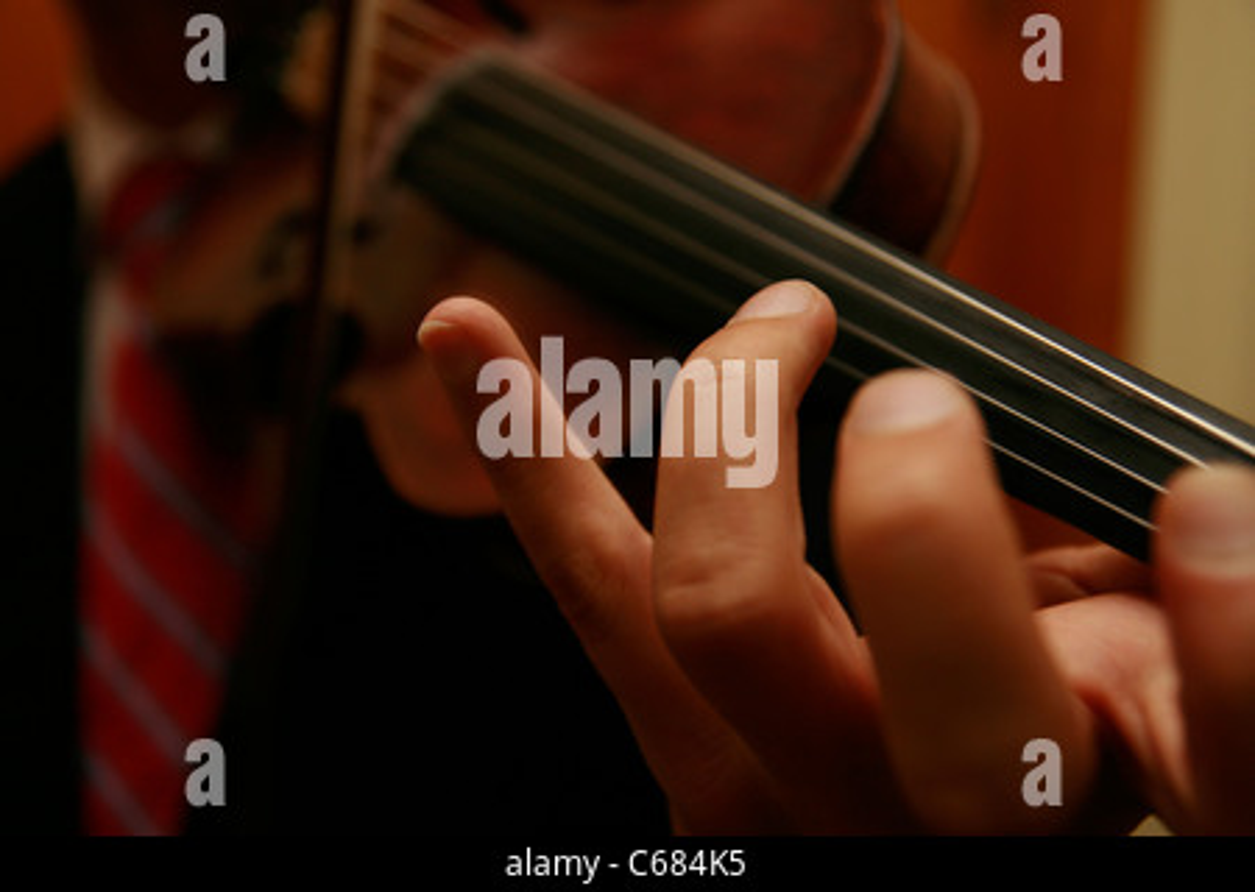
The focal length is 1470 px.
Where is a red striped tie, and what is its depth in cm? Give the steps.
Position in the image: (149, 539)
Opposite edges: (149, 165), (154, 829)
Span in the image = √((154 - 149)² + (829 - 165)²) = 664 px
Physical span ≈ 30.0 cm
Distance = focal length × physical span / span in the image = 1470 × 30.0 / 664 = 66.4 cm
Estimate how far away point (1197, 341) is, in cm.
67.7
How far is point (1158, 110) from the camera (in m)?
0.686
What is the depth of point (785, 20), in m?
0.518
